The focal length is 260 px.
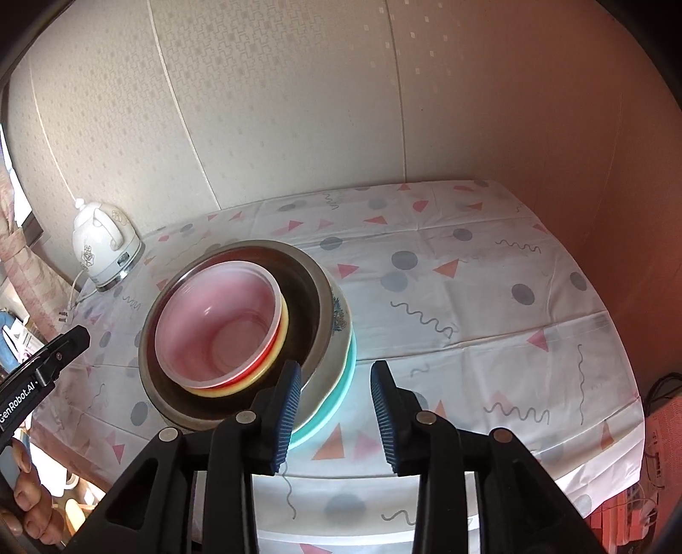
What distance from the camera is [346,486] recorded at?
0.533 feet

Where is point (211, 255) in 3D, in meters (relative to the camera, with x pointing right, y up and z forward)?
(-0.123, 0.042, 0.238)

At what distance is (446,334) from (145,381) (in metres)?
0.271

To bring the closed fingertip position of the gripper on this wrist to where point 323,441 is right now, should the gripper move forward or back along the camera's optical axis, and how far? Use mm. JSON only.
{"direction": "forward", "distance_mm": 60}

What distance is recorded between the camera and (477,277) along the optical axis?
0.271m

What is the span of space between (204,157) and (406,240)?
0.407 metres

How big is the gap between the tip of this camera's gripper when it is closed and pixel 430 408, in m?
0.113

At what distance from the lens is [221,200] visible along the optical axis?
48.7 centimetres

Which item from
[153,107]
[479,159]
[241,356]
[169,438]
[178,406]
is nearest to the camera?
[169,438]

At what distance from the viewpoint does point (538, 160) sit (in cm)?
42.3

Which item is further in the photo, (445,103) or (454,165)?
(454,165)

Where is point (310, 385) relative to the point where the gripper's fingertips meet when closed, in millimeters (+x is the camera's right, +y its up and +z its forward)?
(-17, -18, 29)

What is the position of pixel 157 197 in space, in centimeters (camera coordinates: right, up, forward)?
(-39.1, 22.0, 45.0)

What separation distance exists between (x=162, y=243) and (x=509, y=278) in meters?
0.605

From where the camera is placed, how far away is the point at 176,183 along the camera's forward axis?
1.435ft

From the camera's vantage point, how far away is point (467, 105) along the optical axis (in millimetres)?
357

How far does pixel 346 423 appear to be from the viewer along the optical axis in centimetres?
19.7

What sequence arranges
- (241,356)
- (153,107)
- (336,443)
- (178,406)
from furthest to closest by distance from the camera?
(153,107) → (241,356) → (336,443) → (178,406)

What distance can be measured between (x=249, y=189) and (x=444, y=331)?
44.8 cm

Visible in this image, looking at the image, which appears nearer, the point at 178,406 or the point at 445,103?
the point at 178,406

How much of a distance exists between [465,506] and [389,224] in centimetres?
35.7

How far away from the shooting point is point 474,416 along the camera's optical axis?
0.179 metres

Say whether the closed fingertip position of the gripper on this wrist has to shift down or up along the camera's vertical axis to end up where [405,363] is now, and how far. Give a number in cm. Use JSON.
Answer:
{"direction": "down", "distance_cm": 2.2}

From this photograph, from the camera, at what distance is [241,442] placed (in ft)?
0.215

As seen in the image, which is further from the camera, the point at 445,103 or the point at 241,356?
the point at 445,103

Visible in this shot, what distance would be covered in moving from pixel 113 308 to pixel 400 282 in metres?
0.483

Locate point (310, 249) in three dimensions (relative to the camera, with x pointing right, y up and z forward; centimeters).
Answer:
(-3.4, 6.5, 34.6)
